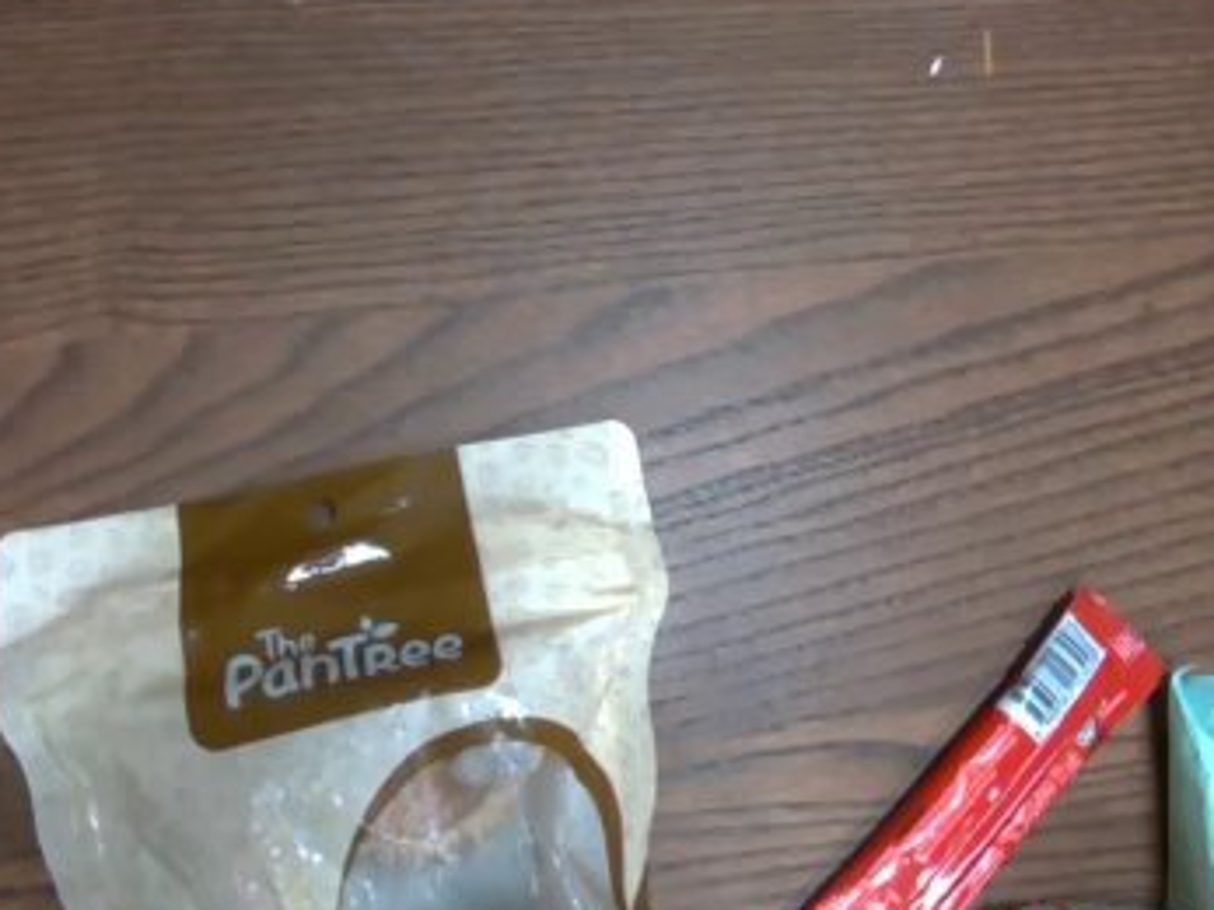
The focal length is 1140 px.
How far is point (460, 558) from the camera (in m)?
0.272
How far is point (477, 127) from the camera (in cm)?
29.7
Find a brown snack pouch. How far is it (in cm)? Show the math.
Pixel: (323, 694)
Endpoints: (42, 841), (650, 814)
Size in pixels = sqrt((650 - 42)**2 + (841 - 814)**2) = 609 px
True size ~ 14.1 cm
Distance from the camera = focal length * true size / size in pixels = 1140 * 14.1 / 609 = 26.4 cm
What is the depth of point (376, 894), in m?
0.257
